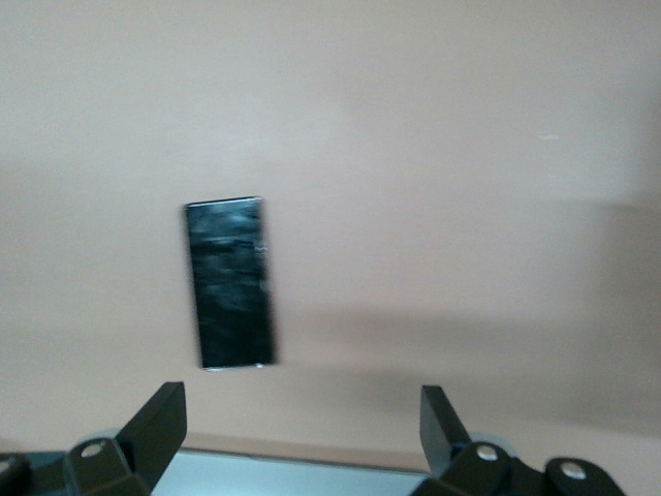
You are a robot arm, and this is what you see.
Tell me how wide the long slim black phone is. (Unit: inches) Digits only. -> 2.8
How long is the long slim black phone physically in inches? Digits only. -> 6.3
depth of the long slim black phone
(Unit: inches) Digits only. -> 14.9
